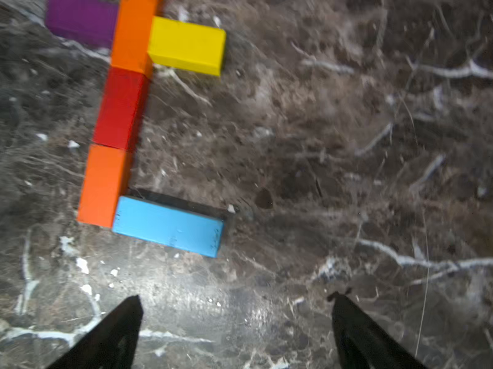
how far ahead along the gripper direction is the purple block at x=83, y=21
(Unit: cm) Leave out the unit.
14.8
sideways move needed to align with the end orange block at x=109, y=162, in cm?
10.3 left
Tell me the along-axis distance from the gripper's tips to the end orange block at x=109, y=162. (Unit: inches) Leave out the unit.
3.9
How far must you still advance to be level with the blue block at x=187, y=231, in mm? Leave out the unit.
74
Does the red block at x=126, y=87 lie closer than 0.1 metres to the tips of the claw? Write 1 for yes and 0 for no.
0
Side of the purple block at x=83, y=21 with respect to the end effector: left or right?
left
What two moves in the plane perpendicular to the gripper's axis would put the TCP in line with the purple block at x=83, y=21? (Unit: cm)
12.6 left, 12.8 up
